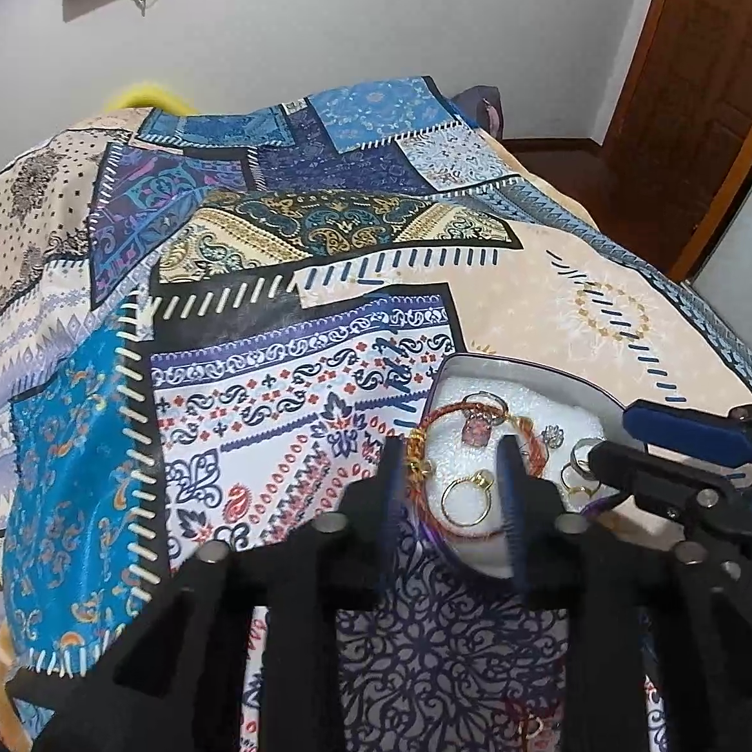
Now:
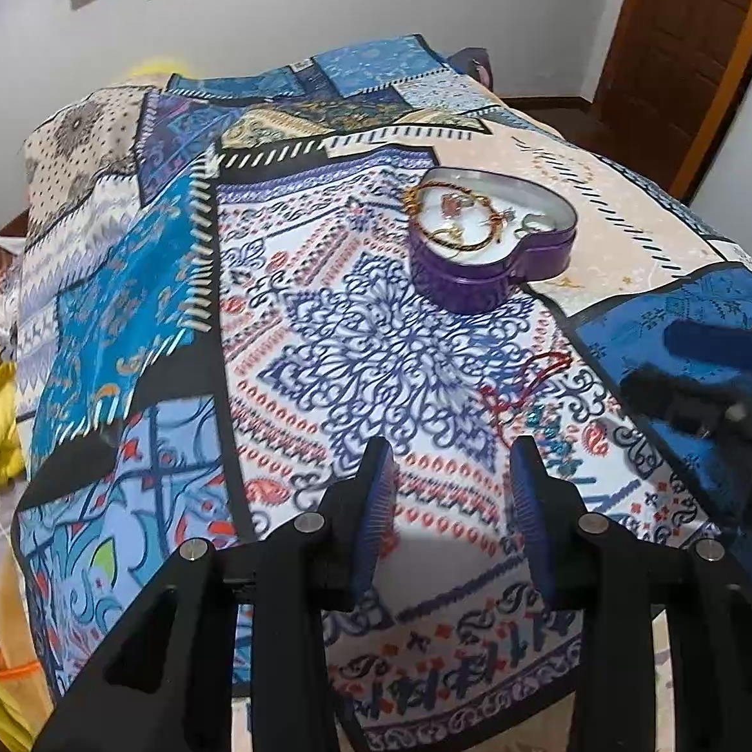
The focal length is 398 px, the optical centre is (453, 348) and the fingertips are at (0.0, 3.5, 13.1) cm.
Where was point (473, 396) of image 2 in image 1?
[497, 709]
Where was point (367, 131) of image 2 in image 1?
[357, 257]
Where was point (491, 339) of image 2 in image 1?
[521, 634]
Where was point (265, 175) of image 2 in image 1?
[216, 333]
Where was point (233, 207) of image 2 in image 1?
[173, 394]
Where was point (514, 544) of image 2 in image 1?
out of view
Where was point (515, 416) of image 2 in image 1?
[542, 721]
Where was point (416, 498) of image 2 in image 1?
out of view
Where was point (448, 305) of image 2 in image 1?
[468, 580]
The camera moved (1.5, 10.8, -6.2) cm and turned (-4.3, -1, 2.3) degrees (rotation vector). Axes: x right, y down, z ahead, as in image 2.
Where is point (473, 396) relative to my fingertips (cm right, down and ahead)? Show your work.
Same point in image 1: (497, 709)
Lens distortion: too large to triangulate
Depth ≈ 17.6 cm
Right of the camera = (x - centre x) · depth / focal length = (473 - 453) · 17.6 / 398 = 0.9 cm
Down from the camera = (y - centre y) · depth / focal length = (396 - 348) · 17.6 / 398 = 2.1 cm
From the fingertips = (right, down, depth) - fingertips = (0.9, 2.1, 17.6) - (0.0, 3.5, 13.1) = (0.9, -1.4, 4.5) cm
Between the fingers? no
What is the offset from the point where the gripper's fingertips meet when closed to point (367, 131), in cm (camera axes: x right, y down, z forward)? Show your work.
Same point in image 1: (357, 257)
Lens distortion: too large to triangulate
Depth ≈ 28.0 cm
Right of the camera ≈ -6.9 cm
Down from the camera ≈ -17.5 cm
From the fingertips = (right, down, depth) - fingertips = (-6.9, -17.5, 28.0) - (0.0, 3.5, 13.1) = (-6.9, -21.0, 14.9) cm
Between the fingers? no
